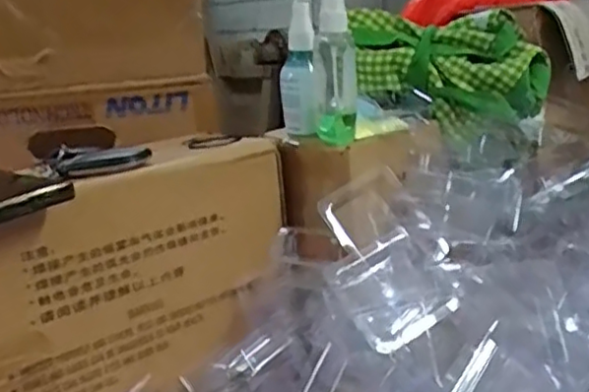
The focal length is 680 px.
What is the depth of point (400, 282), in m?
0.492
